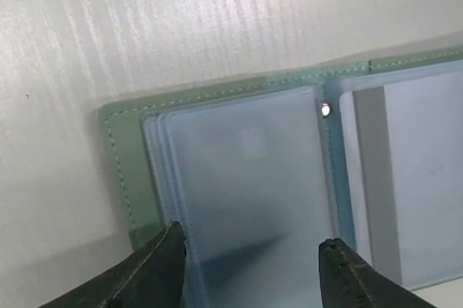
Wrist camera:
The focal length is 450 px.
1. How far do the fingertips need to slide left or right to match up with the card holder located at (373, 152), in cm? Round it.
Right: 4cm.
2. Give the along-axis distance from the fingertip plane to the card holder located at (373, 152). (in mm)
About 44mm.
